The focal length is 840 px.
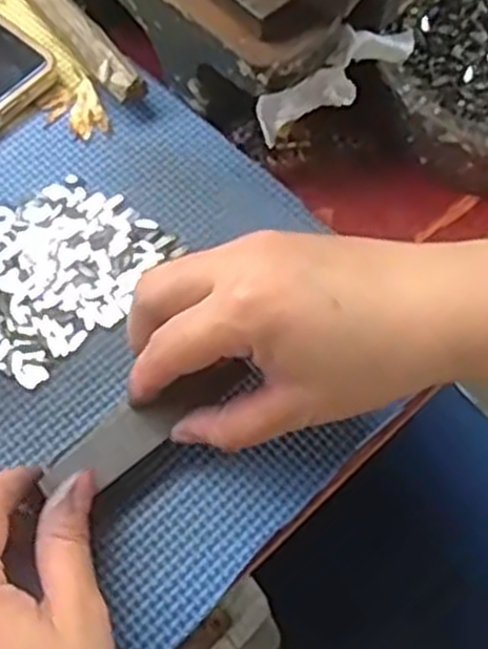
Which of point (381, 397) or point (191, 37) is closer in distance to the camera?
point (381, 397)

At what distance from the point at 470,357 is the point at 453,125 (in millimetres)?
151

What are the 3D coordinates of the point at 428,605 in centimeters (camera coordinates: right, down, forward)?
(9.8, 15.0, 46.5)

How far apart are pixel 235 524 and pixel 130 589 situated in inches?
1.96

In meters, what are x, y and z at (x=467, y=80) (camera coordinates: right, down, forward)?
(0.110, -0.121, 0.419)

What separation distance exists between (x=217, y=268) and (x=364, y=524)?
23.8cm

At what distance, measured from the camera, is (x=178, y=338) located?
30.3cm

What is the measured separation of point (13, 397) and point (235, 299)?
0.412ft

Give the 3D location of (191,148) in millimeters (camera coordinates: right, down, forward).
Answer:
(-27, -90, 423)

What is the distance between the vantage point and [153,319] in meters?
0.32

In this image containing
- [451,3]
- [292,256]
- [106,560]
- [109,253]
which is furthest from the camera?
[451,3]

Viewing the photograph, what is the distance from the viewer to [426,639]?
464mm

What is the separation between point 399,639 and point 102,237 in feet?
0.89

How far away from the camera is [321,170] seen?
0.42m

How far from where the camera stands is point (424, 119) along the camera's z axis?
1.341 ft

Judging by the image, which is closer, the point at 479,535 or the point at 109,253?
the point at 109,253

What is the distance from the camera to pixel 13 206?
397 mm

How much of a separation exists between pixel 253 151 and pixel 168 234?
0.07m

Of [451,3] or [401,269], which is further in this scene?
[451,3]

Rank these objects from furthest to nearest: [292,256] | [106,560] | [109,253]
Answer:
[109,253]
[106,560]
[292,256]

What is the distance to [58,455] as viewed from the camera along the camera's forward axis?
35.1 cm

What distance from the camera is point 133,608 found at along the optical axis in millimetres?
330

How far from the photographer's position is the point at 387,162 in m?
0.43
